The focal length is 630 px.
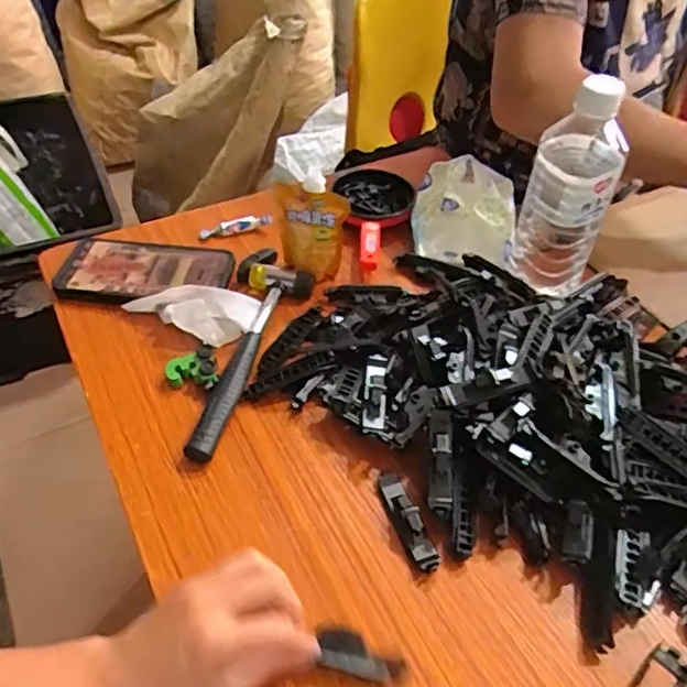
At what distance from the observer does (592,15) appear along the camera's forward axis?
2.199ft

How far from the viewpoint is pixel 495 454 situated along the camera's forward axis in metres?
0.442

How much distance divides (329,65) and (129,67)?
0.620 m

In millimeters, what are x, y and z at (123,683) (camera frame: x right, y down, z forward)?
(-117, 182, 335)

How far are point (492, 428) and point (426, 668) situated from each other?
0.162 metres

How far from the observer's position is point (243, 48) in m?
1.342

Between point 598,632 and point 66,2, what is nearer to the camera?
point 598,632

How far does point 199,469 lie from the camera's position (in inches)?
18.73

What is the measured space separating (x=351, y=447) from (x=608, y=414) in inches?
7.49

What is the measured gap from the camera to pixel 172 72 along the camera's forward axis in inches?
76.37

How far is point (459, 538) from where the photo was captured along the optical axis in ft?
1.424

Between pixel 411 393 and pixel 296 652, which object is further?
pixel 411 393

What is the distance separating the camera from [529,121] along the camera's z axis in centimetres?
64.8

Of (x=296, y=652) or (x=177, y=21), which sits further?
(x=177, y=21)

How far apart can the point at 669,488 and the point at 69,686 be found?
0.407m

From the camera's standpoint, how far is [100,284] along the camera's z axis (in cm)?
60.4

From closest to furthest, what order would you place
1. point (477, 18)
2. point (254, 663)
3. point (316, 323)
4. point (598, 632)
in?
point (254, 663)
point (598, 632)
point (316, 323)
point (477, 18)

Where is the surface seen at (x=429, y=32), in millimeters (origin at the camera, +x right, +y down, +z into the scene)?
(151, -545, 1100)

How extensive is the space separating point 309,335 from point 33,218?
3.046 feet

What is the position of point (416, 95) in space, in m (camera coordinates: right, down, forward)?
(0.137, -0.466, 1.177)

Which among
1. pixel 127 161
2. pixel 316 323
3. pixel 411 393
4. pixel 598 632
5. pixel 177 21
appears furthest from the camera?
pixel 127 161

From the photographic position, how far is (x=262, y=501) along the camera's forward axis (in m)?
0.459

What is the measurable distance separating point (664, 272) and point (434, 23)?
2.171 feet
